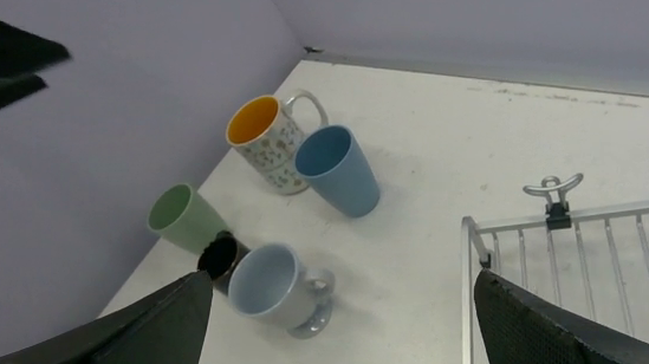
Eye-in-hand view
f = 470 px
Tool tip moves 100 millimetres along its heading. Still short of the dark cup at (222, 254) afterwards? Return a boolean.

True

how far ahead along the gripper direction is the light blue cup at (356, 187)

293 millimetres.

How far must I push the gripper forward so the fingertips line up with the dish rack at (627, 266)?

151 millimetres.

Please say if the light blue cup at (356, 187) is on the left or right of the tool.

Right.

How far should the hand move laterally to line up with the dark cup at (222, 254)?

146 millimetres left.

